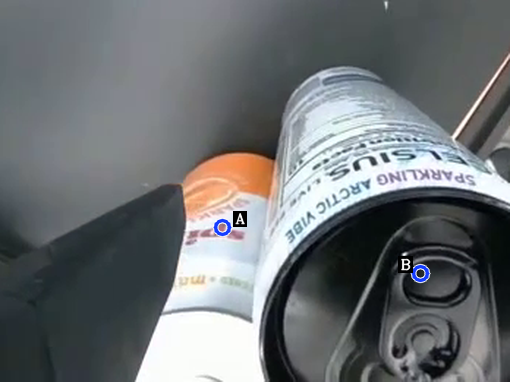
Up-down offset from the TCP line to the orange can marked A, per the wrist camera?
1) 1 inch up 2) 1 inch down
2
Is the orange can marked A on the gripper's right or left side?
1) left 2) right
1
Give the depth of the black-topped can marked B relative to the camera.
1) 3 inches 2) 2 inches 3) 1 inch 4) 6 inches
1
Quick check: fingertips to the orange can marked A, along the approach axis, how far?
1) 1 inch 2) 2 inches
1
